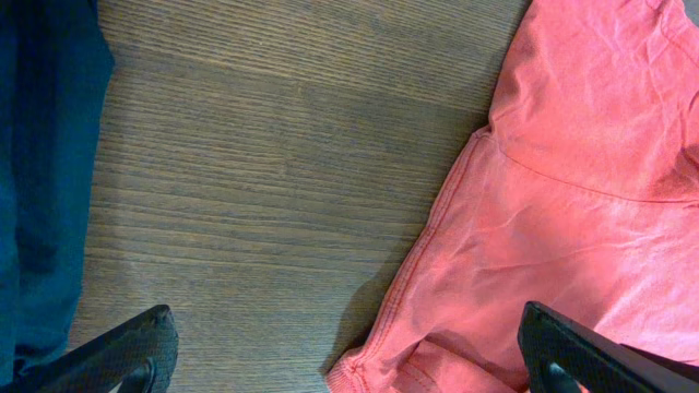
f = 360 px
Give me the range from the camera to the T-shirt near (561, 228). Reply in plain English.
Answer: The depth is 24.6 centimeters.
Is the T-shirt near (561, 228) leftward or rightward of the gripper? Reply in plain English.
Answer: Right, as far as I can tell.
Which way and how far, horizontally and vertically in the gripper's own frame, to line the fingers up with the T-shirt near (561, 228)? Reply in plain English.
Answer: Go 14.8 centimeters to the right and 5.6 centimeters down.
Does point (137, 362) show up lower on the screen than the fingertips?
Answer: Yes.
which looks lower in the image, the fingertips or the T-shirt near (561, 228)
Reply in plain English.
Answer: The fingertips are lower in the image.
